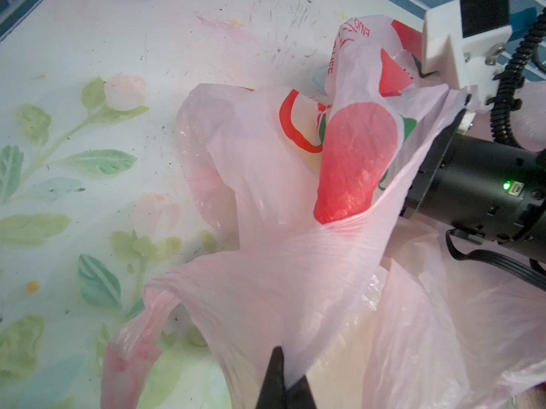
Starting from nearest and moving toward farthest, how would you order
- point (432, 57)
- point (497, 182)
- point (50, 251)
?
point (497, 182), point (432, 57), point (50, 251)

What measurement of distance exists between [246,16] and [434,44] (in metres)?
0.280

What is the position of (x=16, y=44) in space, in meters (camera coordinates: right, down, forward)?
(-0.246, -0.144, 0.247)

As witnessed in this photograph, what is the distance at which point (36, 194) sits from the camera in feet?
0.652

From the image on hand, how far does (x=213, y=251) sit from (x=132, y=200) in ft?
0.277

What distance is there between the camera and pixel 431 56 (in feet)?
0.516

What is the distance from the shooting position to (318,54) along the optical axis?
0.355 m

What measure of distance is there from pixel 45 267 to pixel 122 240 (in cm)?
5.3

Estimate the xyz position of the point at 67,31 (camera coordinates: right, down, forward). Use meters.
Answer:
(-0.215, -0.169, 0.266)

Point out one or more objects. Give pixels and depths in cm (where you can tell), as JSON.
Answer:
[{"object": "thin pale-pink crinkly plastic bag", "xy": [283, 283]}, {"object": "tabletop", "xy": [70, 88], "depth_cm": 24.2}]

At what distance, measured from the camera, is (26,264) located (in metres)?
0.179

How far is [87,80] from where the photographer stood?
0.250 meters

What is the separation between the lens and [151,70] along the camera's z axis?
273 millimetres

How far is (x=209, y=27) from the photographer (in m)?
0.320

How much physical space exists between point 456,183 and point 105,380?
26.1 cm

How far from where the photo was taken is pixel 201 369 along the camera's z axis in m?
0.176

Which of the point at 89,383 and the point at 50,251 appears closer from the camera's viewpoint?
the point at 89,383

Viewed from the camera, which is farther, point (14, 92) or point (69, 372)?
point (14, 92)
